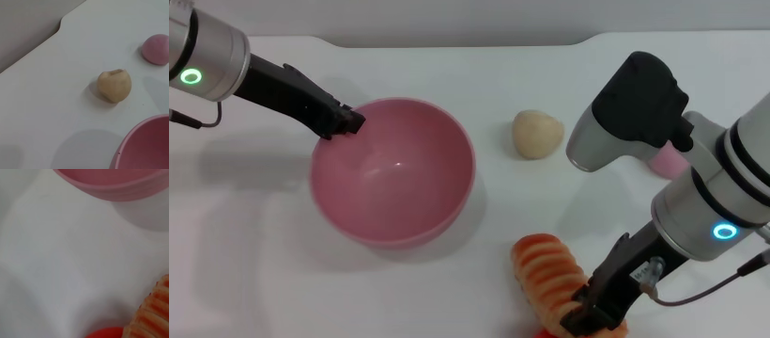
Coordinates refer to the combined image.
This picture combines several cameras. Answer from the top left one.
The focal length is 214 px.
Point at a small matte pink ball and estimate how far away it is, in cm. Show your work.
Pixel: (156, 49)
Opposite edges: (154, 34), (154, 64)
Size in the image = 64 - 34 = 30 px
Actual size: about 6.0 cm
Depth = focal length * actual size / size in the image = 214 * 6.0 / 30 = 42.8 cm
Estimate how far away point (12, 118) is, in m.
0.340
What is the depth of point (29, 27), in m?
0.422
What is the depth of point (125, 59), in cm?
44.4
